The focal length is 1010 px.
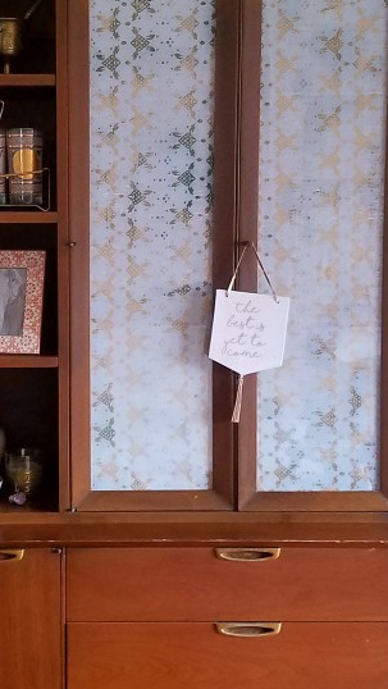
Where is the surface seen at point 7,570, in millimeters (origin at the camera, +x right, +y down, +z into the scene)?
(-345, 416, 1859)

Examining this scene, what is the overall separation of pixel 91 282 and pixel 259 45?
539 millimetres

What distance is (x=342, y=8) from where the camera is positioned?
1.89m

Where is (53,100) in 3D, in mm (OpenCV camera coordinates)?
(-299, -519, 2122)

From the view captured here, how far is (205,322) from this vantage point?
1936 mm

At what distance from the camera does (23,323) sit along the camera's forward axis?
1968 mm

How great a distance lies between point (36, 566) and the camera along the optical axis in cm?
186

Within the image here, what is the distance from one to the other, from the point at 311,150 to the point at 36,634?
3.41ft

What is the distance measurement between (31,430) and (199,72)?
0.85 m

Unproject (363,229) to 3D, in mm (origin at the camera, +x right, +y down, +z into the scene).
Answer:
(319, -219, 1952)

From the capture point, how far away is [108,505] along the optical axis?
194 centimetres

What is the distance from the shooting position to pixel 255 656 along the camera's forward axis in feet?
6.28

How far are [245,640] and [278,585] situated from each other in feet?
0.39

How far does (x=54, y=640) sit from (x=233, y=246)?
806mm

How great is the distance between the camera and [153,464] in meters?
1.96

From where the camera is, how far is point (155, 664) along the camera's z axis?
1897mm

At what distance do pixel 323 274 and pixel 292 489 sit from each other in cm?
42

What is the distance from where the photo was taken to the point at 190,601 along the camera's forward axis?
6.22 ft
